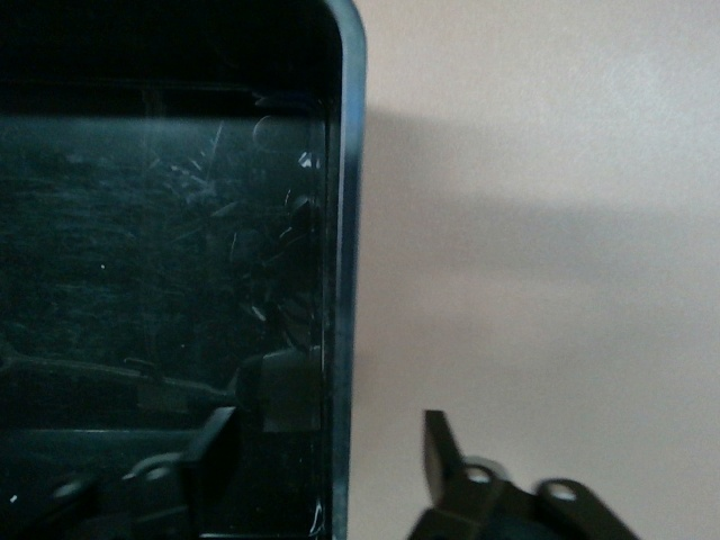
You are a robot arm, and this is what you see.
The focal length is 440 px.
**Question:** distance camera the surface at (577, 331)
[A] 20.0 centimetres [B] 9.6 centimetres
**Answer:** [A] 20.0 centimetres

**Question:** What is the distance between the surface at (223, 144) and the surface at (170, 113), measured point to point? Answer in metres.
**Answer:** 0.023 metres

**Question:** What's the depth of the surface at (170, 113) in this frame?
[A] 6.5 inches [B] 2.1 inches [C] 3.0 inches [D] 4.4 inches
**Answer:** [A] 6.5 inches

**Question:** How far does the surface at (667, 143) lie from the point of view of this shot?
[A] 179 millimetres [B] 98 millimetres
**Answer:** [A] 179 millimetres

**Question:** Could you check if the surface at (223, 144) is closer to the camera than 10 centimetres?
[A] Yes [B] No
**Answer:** [B] No

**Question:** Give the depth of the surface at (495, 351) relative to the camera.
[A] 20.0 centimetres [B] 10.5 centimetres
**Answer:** [A] 20.0 centimetres

